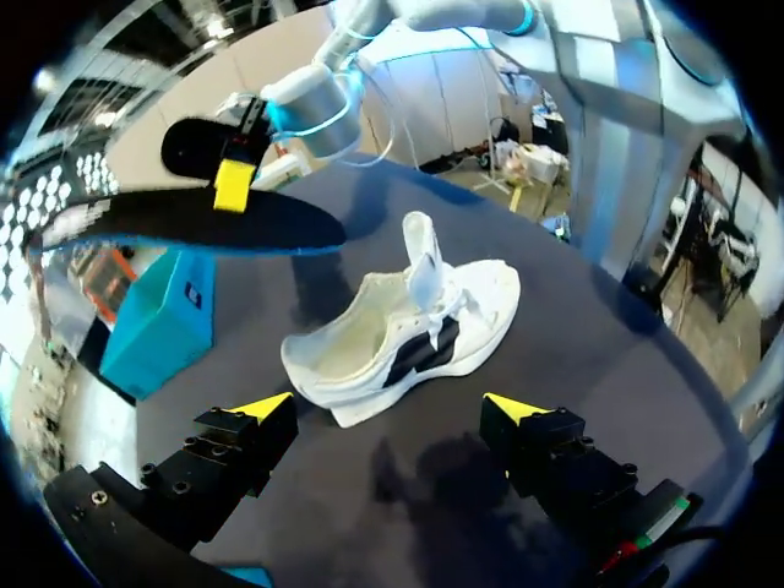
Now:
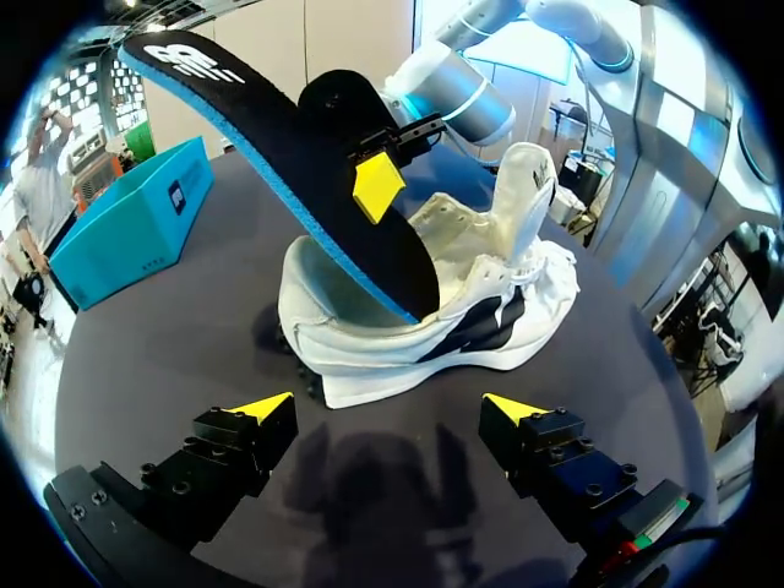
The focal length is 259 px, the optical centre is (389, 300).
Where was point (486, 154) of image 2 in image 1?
[458, 139]
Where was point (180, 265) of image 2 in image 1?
[216, 348]
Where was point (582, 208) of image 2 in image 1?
[563, 162]
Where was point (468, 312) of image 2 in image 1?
[399, 351]
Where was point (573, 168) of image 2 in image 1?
[542, 124]
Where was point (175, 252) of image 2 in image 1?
[208, 340]
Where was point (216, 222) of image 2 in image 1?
[231, 306]
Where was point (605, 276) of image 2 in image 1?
[568, 250]
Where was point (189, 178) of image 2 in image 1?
[196, 274]
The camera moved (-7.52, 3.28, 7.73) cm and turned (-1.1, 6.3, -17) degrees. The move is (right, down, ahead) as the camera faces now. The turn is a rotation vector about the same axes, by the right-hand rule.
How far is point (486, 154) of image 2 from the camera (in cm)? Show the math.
Match in image 1: (458, 139)
Lens distortion: too large to triangulate
Estimated depth ≈ 222.6 cm
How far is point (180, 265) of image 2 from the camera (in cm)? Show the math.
Match in image 1: (216, 348)
Lens distortion: too large to triangulate
Estimated depth ≈ 29.8 cm
